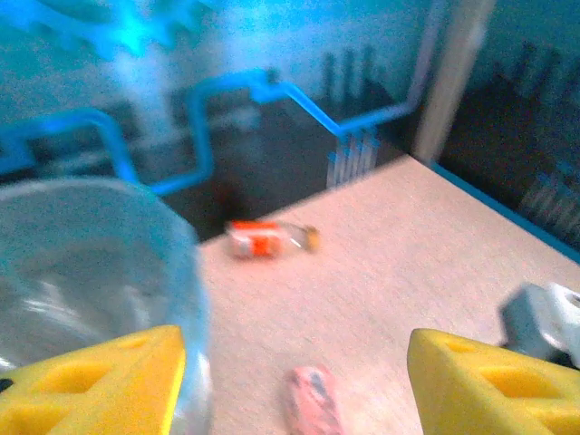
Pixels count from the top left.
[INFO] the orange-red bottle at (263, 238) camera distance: 60 centimeters.
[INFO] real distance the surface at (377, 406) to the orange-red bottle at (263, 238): 30 centimeters.
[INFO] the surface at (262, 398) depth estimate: 46 centimeters.
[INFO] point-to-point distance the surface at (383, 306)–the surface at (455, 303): 12 centimeters.
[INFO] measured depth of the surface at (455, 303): 57 centimeters.
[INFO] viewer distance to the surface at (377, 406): 45 centimeters.
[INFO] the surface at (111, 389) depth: 6 centimeters.
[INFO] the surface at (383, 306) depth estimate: 57 centimeters.
